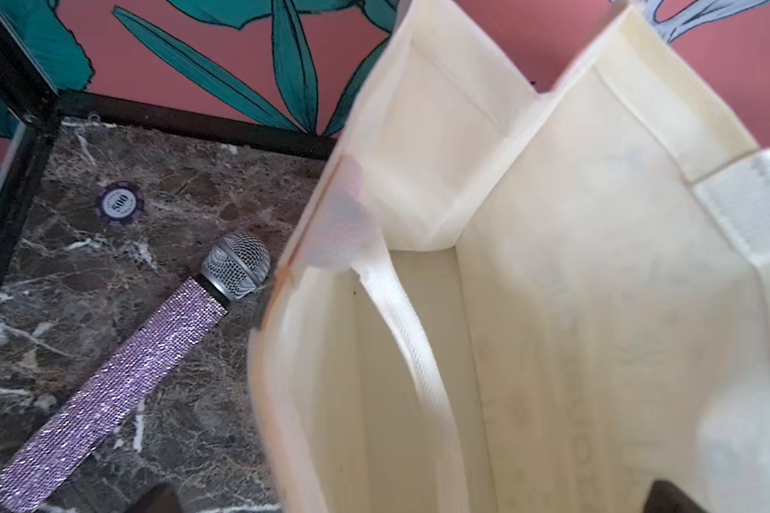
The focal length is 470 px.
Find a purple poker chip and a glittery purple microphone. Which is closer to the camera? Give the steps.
Purple poker chip: at (121, 202), depth ≈ 42.8 cm
Glittery purple microphone: at (237, 266), depth ≈ 38.6 cm
Comparison: 38.6 < 42.8
Closer to the camera: glittery purple microphone
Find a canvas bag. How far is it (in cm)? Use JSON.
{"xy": [549, 234], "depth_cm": 27.4}
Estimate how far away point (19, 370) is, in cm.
37.3
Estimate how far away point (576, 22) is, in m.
0.365
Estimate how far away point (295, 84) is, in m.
0.443
